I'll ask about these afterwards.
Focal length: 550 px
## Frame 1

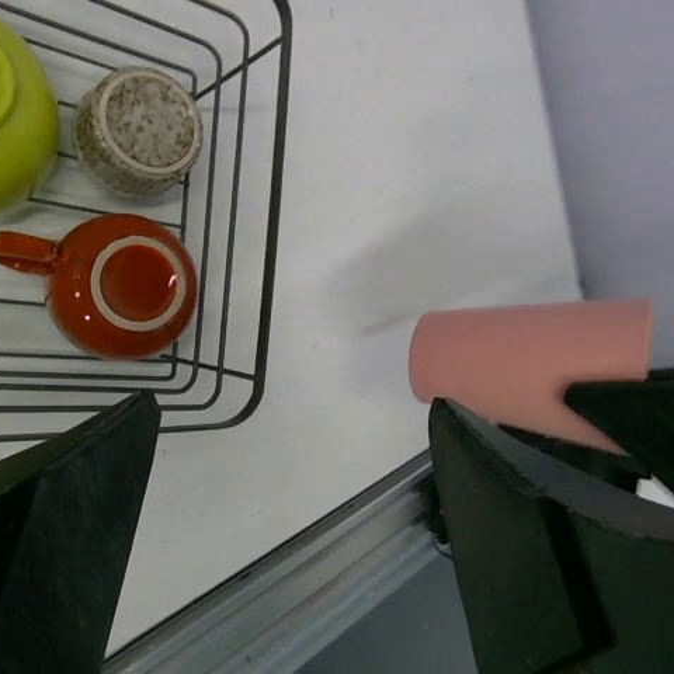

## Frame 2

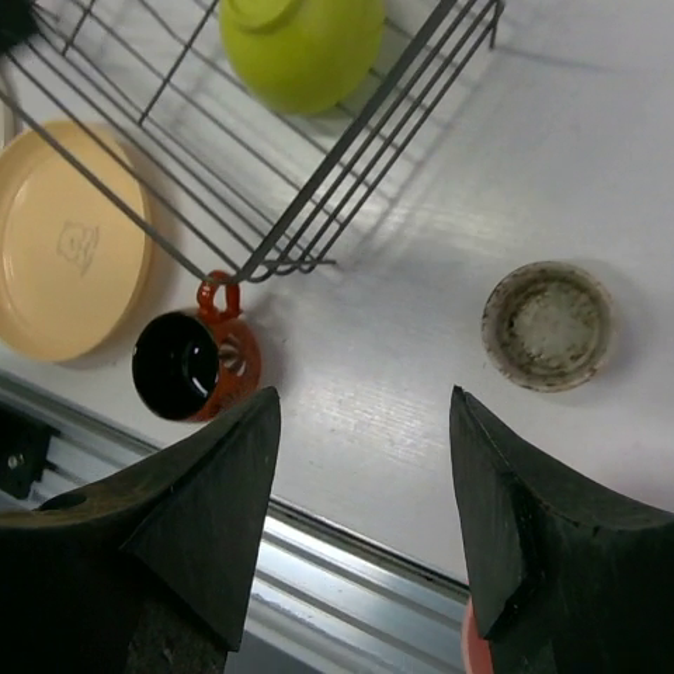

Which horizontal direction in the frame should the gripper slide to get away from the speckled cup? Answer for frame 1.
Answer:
right
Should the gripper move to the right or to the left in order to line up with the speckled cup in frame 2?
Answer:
right
